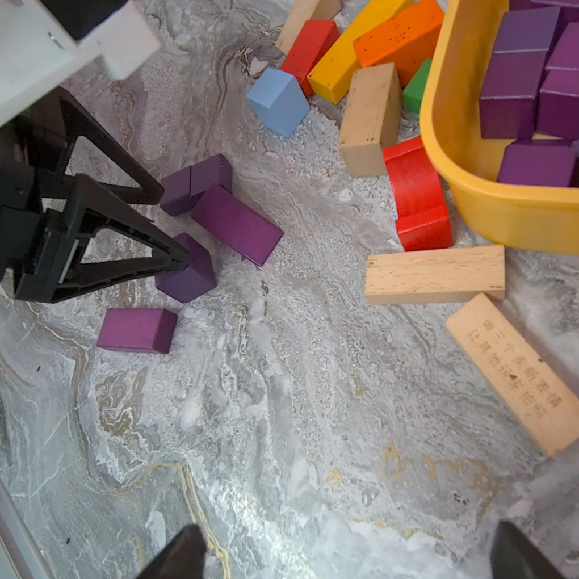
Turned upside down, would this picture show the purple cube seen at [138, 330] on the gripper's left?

No

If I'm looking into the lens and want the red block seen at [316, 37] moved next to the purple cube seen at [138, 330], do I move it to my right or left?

Right

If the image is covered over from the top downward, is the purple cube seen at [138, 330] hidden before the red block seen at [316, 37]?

No

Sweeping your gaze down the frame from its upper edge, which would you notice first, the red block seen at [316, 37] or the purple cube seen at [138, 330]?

The red block

